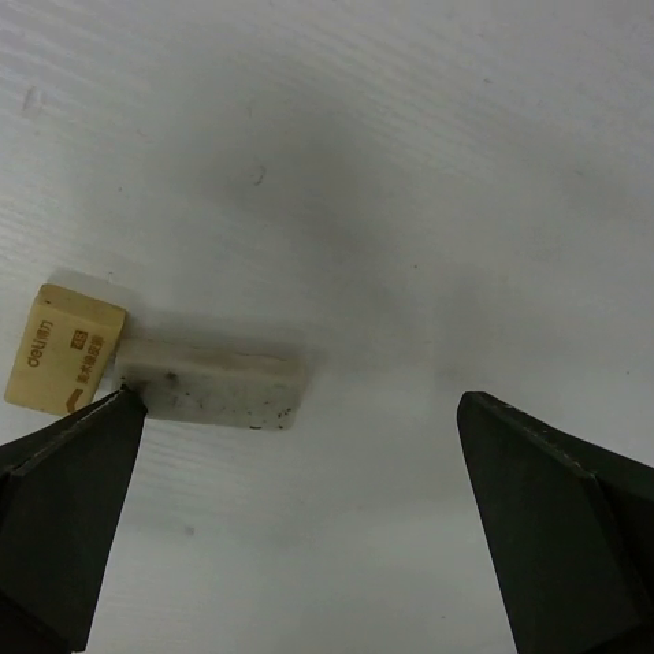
[request] In gripper-forward terms, how far away is the white eraser located at (226,385) from the tips?
[reply] 0.6 cm
[request] How far do I need to slide sideways to line up with the tan sleeve located at (70,349)?
[reply] 5.7 cm to the left
[request] Right or left: which way to slide the gripper toward the white eraser located at (226,385)?
[reply] Left
